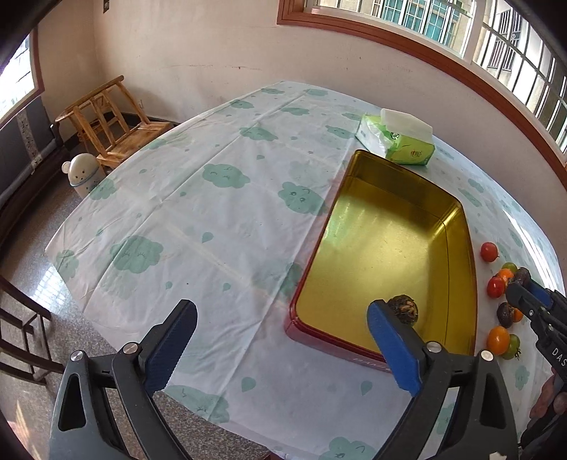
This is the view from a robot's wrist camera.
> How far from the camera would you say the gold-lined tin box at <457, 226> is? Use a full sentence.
In camera coordinates, the gold-lined tin box at <457, 226> has a depth of 22.5 cm.
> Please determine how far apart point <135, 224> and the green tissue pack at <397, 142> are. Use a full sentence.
The distance from point <135, 224> to the green tissue pack at <397, 142> is 40.0 cm.
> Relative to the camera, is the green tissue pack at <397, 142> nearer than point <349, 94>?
yes
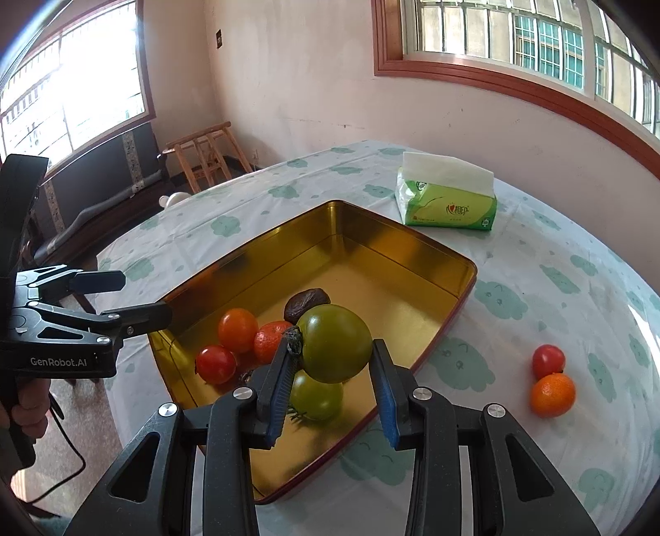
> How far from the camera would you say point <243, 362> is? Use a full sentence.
In camera coordinates, point <243, 362> has a depth of 19.0 cm.
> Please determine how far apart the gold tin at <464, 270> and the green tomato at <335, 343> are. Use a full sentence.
The distance from the gold tin at <464, 270> to the green tomato at <335, 343> is 15.4 cm.
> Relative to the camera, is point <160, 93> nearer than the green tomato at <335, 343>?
no
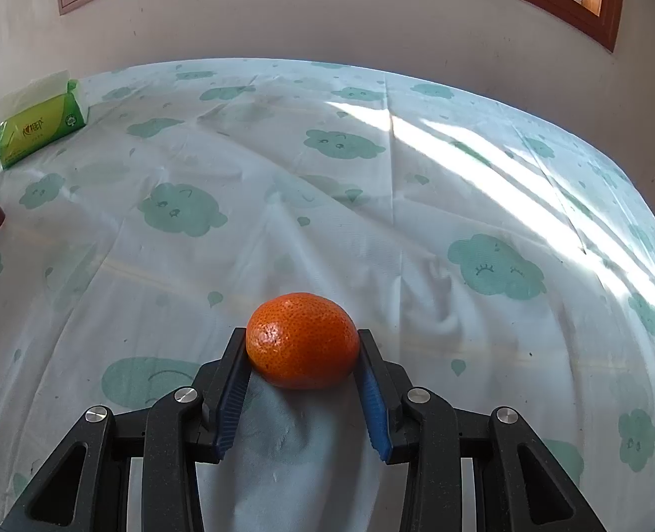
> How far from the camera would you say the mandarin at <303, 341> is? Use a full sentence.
In camera coordinates, the mandarin at <303, 341> has a depth of 9.4 cm.
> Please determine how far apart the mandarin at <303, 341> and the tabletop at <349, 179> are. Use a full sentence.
The distance from the mandarin at <303, 341> to the tabletop at <349, 179> is 13.9 cm.
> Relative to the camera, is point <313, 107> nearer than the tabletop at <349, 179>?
no
